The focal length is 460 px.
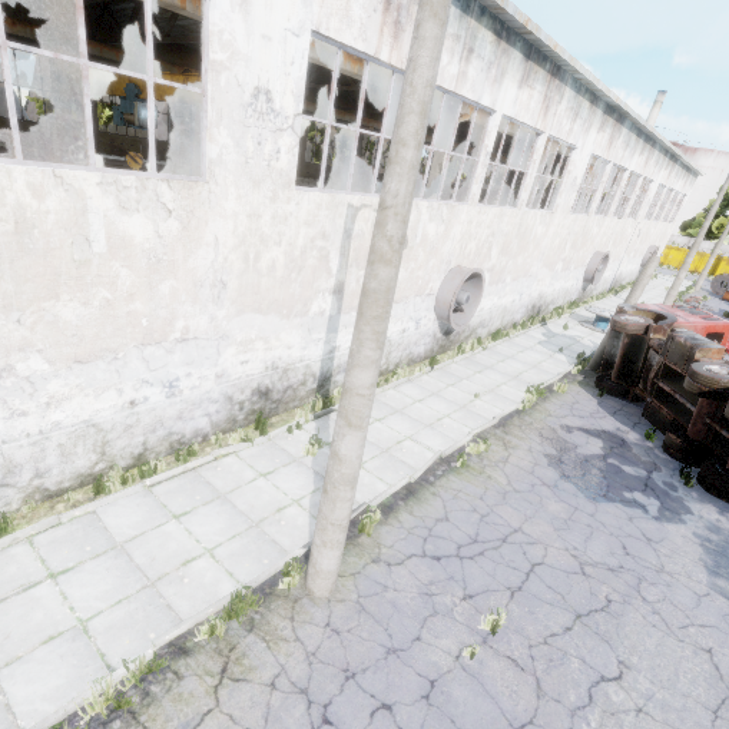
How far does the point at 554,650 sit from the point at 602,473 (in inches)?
245

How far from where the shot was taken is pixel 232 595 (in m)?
6.28

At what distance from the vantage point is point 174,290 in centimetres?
812

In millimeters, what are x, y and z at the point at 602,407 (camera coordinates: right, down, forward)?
(8028, 1526, 16062)

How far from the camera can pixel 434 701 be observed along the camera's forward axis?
584 centimetres

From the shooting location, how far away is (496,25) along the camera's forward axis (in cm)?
1273

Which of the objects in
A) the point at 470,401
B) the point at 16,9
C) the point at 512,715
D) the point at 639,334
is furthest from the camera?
the point at 16,9

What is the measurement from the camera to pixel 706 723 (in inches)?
250

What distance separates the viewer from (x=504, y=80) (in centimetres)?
1408

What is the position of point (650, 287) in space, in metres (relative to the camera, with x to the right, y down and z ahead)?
(25.99, -6.86, 44.17)

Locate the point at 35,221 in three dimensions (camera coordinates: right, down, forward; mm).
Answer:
(-4508, -1939, 6124)

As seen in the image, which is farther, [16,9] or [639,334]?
[16,9]

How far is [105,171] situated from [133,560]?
5.96 m

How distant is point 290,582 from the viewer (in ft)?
22.4

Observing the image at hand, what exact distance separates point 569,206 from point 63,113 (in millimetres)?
21678

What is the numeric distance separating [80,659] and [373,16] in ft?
38.9

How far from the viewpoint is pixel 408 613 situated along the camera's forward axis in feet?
22.9

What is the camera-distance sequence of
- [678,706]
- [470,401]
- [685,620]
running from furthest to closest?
[470,401], [685,620], [678,706]

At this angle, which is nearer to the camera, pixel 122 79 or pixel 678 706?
pixel 678 706

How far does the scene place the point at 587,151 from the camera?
21.7 m

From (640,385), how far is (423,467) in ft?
33.4

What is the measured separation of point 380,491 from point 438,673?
3844 millimetres

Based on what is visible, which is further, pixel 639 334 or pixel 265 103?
pixel 639 334
